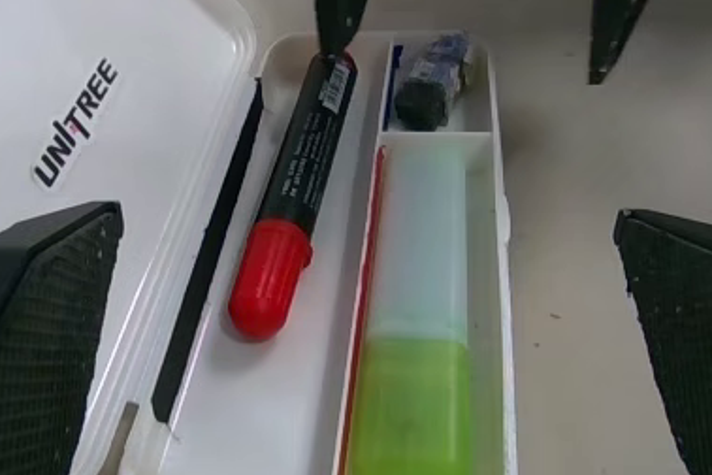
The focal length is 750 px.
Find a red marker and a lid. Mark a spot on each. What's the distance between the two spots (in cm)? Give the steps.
Red marker: at (277, 251), depth: about 21.8 cm
Lid: at (78, 72), depth: about 22.4 cm
Gap in the image plane: about 8.1 cm
Depth gap = 22.4 - 21.8 = 0.6 cm
Distance = sqrt(gap in the image plane^2 + depth gap^2) = sqrt(8.1^2 + 0.6^2) = 8.1 cm
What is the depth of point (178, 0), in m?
0.282
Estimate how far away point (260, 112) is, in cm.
28.0
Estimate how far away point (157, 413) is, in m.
0.189
